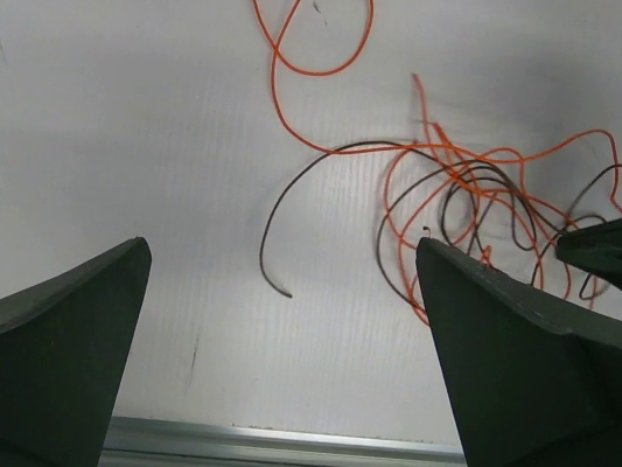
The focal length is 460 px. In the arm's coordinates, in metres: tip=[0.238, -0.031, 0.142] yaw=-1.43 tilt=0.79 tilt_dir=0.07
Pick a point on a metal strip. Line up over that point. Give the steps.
Metal strip: at (137, 444)
Going straight down, the gripper lands at: (252, 205)
Offset right in the image ≈ -0.077 m
Offset up in the image ≈ -0.162 m
Image right, in the arm's axes = (cos(yaw), sin(yaw)) = (cos(-1.43), sin(-1.43)) = (0.140, -0.990)
Image up, in the arm's axes = (-sin(yaw), cos(yaw)) = (0.990, 0.140)
Move = offset right × image right + offset up × image up = -0.077 × (0.140, -0.990) + (-0.162) × (0.990, 0.140) = (-0.171, 0.054) m
Goal = tip + move = (0.238, -0.031) + (-0.171, 0.054) = (0.067, 0.023) m
Length of the move = √((-0.171)² + 0.054²) = 0.179 m
Already lined up (within 0.02 m)? 0.179 ≥ 0.02, so no
